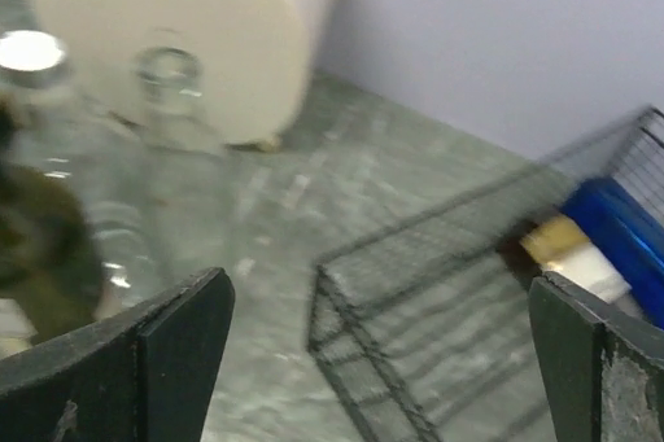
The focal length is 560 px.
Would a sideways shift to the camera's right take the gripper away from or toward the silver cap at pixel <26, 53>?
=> Away from
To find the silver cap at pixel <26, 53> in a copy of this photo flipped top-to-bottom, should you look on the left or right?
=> Left
